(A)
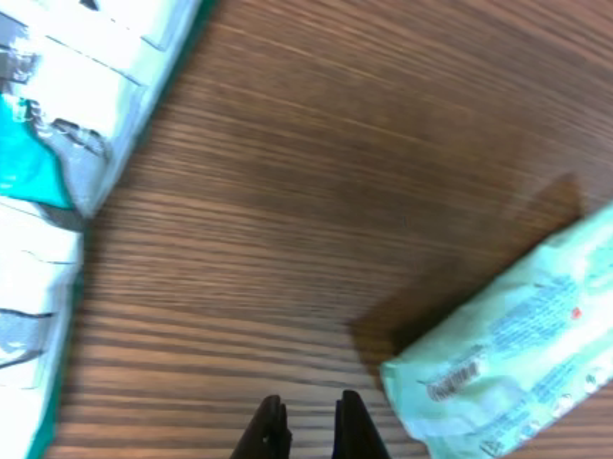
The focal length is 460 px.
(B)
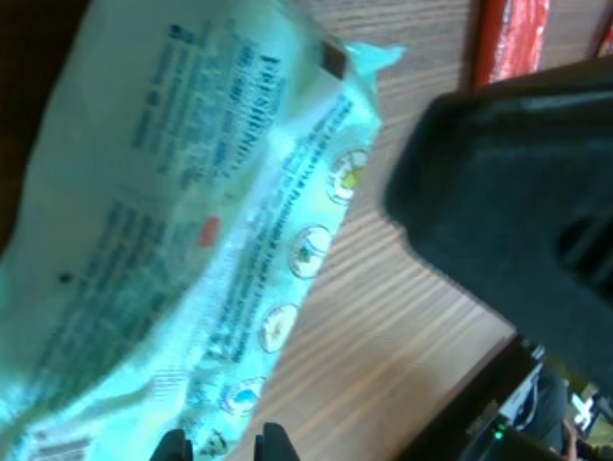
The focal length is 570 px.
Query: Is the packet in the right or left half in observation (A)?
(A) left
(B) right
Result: (B) right
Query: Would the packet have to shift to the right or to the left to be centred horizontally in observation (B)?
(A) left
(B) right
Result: (B) right
